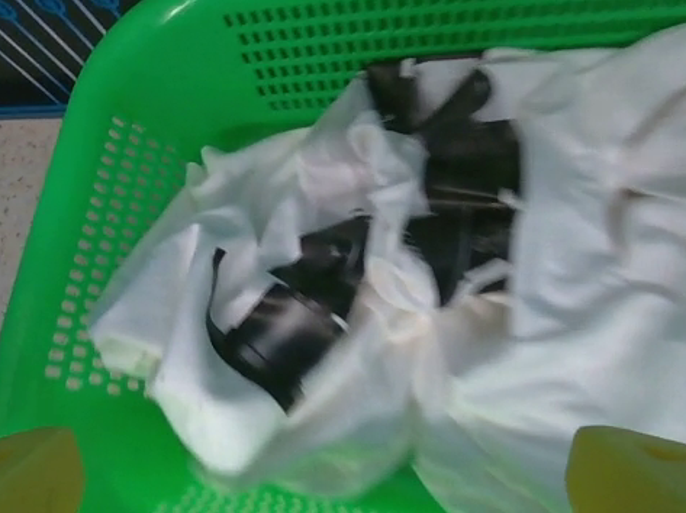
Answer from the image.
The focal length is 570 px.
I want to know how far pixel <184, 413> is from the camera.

About 22.1 centimeters

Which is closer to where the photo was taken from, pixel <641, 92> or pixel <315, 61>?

Pixel <641, 92>

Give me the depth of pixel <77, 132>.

About 25.7 centimeters

